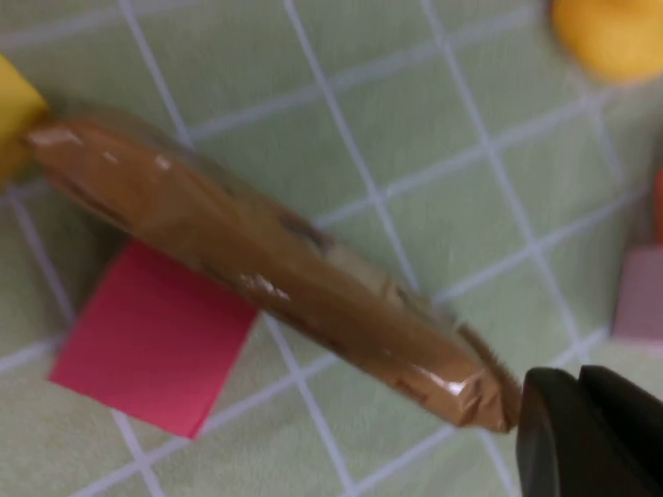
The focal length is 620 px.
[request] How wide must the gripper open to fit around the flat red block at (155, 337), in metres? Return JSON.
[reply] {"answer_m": 0.034}
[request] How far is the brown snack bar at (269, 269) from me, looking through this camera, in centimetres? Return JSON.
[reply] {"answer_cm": 13.6}
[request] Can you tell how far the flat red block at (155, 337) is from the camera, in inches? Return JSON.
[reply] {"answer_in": 5.4}
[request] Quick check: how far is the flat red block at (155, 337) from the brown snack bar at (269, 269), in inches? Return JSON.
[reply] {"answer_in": 1.2}
